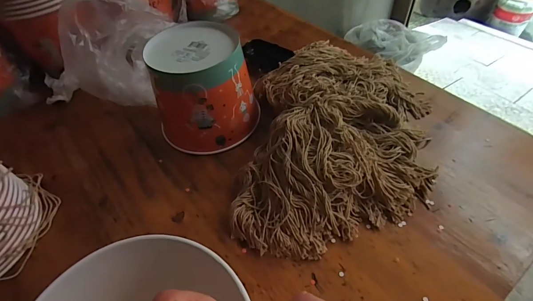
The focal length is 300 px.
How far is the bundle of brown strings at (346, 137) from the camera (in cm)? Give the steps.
Edges: (317, 41), (317, 259)
Physical size ≈ 30.1 cm
Size in pixels = 259 - 41 = 218 px
Distance = focal length · physical size / size in pixels = 300 · 30.1 / 218 = 41.4 cm
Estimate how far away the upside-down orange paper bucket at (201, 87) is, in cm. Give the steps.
Edges: (186, 22), (220, 152)
Physical size ≈ 19.5 cm
Size in pixels = √((220 - 186)² + (152 - 22)²) = 134 px
Distance = focal length · physical size / size in pixels = 300 · 19.5 / 134 = 43.7 cm
